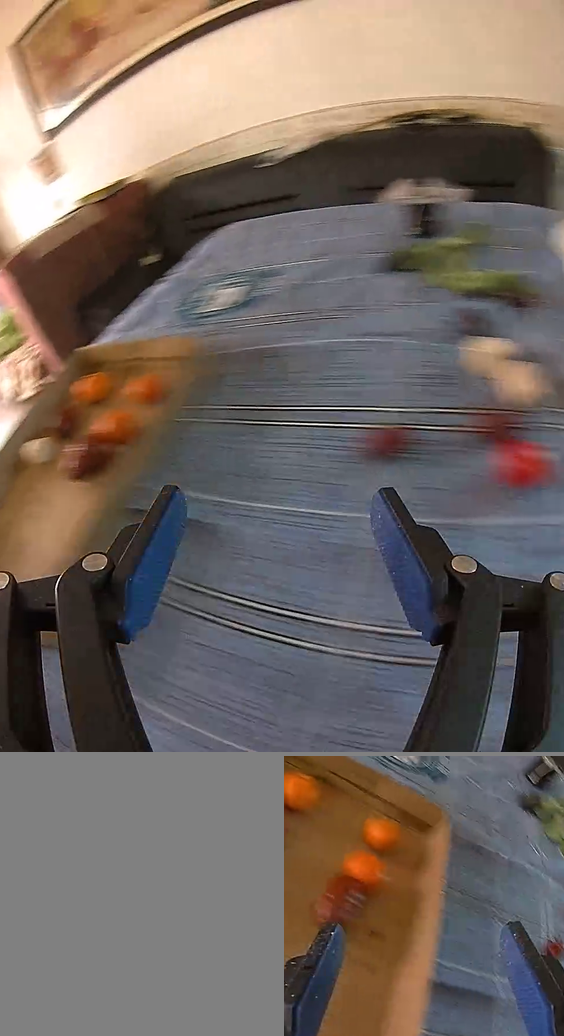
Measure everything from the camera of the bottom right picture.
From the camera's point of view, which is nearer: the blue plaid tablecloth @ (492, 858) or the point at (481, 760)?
the blue plaid tablecloth @ (492, 858)
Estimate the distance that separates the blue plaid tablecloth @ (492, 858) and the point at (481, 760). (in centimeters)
~23.3 cm
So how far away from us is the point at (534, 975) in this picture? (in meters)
~0.084 m
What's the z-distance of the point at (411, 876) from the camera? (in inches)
~11.6 in
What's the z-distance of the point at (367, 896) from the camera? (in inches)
~10.2 in
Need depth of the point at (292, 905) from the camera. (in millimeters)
~217 mm
